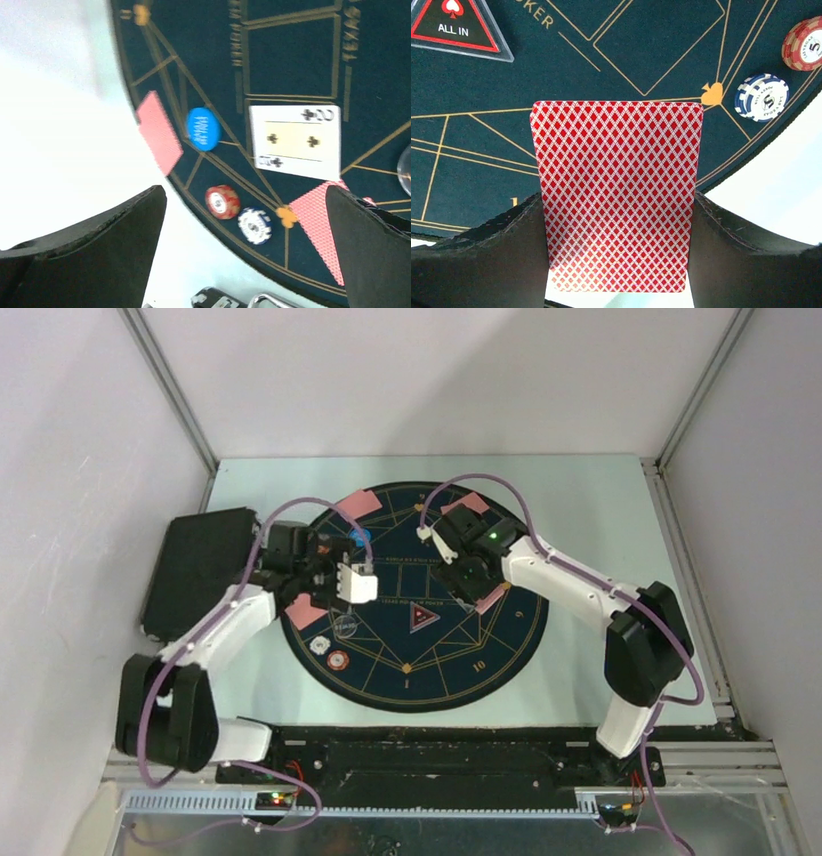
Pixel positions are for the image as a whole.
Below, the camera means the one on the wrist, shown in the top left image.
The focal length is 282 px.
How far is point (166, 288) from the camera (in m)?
0.52
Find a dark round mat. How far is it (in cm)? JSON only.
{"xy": [394, 53], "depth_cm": 18.4}
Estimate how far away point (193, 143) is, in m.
0.35
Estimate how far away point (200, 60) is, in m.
0.30
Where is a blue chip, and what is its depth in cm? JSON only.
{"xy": [203, 128], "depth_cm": 32.0}
